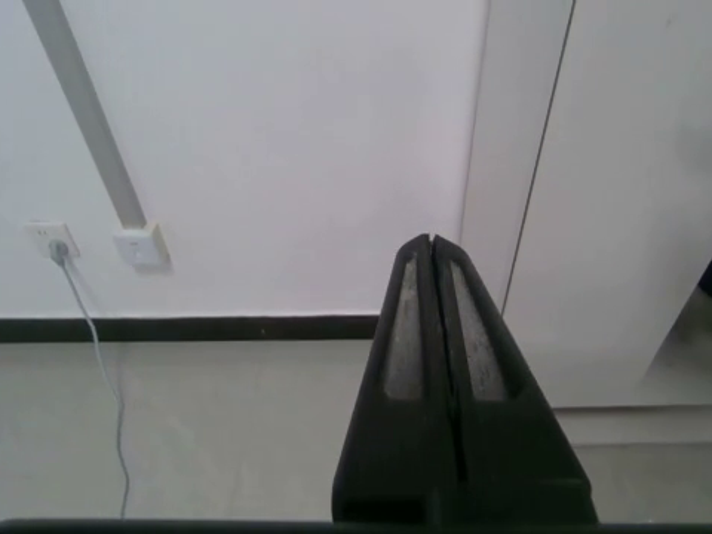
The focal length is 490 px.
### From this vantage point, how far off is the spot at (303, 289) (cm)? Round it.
Approximately 75 cm.

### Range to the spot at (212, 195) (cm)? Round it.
64 cm.

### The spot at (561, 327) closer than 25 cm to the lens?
no

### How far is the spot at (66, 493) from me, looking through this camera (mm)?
Depth: 660 mm.

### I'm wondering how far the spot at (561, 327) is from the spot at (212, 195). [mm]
It comes to 456 mm.

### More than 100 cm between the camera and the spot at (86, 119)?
no

